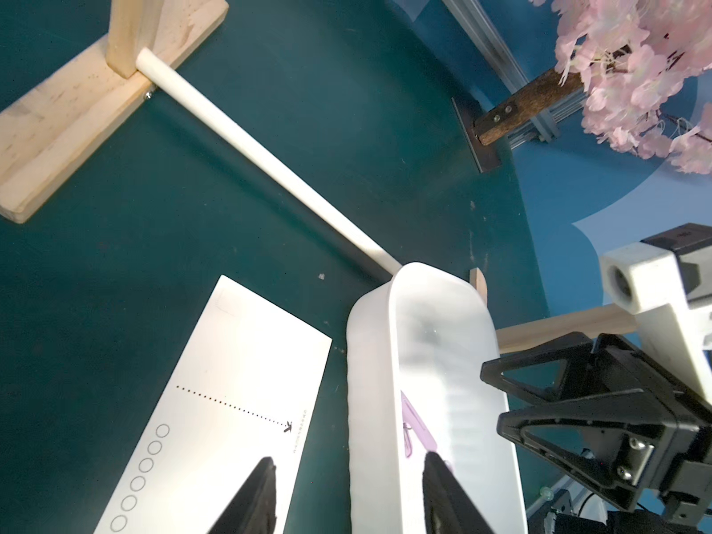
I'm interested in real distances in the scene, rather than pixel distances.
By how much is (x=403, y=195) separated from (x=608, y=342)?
0.24 metres

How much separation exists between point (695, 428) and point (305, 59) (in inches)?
15.19

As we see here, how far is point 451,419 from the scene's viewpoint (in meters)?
0.30

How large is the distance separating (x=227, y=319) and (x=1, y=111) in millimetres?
143

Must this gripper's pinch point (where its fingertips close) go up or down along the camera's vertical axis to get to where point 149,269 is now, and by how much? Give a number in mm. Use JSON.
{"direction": "up", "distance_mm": 54}

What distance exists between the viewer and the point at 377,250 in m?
0.28

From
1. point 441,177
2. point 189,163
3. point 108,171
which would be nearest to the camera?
point 108,171

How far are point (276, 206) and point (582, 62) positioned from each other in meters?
0.35

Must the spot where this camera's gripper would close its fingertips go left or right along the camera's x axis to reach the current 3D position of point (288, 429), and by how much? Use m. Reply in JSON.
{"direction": "left", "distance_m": 0.045}

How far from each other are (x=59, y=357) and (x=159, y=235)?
74 millimetres

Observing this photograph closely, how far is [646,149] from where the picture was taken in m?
0.53

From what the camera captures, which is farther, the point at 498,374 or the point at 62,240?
the point at 498,374

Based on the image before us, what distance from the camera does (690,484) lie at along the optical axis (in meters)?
0.15

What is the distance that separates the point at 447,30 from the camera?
525 millimetres

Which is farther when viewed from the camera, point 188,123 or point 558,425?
point 188,123

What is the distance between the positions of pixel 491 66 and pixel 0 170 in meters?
0.66

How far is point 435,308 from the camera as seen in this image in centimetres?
31.2

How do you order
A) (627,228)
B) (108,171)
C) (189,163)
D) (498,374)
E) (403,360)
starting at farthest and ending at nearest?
(627,228) → (403,360) → (498,374) → (189,163) → (108,171)

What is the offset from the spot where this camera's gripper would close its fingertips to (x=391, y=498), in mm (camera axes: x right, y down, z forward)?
(22, 74, 80)

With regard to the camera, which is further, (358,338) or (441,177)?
(441,177)

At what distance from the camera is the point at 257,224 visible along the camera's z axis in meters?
0.22

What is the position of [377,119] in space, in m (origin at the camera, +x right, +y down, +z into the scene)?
(0.025, -0.166, 0.373)

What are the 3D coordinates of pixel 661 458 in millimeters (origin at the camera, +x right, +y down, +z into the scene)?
(157, 92, 151)

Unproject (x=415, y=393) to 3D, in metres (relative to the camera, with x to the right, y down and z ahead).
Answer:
(0.058, 0.116, 0.289)

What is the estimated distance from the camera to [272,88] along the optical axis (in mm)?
270

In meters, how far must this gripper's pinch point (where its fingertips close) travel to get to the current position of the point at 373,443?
0.12

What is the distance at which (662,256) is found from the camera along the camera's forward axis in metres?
0.16
